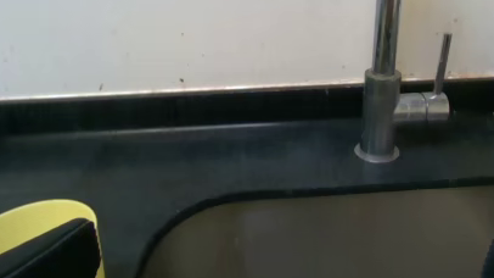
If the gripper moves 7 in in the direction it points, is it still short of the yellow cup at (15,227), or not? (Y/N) N
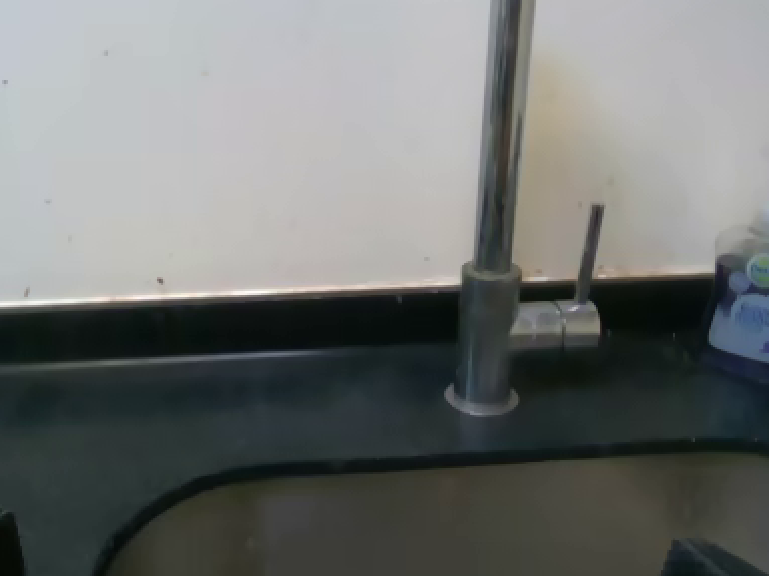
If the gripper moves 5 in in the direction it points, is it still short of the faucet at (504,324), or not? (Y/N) Y
